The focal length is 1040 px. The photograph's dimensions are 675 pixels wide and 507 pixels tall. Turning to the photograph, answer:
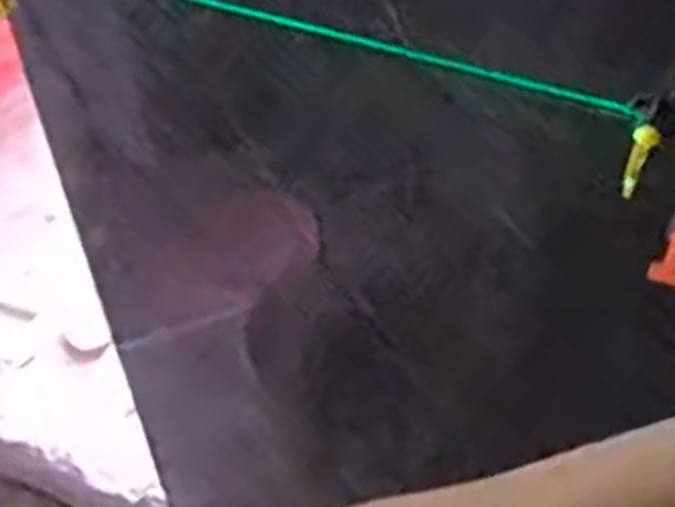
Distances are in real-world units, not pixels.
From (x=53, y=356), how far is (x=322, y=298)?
107.7 centimetres

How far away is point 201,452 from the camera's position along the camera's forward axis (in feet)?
4.53

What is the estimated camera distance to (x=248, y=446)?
1.39m

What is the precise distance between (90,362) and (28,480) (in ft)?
0.83

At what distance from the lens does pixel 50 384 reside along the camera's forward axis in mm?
1900

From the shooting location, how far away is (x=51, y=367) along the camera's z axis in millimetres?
1883

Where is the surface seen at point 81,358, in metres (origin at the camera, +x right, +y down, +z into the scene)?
(-0.467, 0.190, 1.905)

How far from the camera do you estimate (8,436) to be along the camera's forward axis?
5.722 feet

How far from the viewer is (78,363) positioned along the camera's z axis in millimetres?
1904

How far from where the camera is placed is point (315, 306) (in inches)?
37.98

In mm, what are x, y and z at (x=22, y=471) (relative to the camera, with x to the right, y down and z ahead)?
(-520, 358, 1731)

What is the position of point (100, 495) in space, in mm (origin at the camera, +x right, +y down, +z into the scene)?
(-382, 389, 1692)

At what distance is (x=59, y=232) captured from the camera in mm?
2070

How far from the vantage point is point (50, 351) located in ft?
6.24
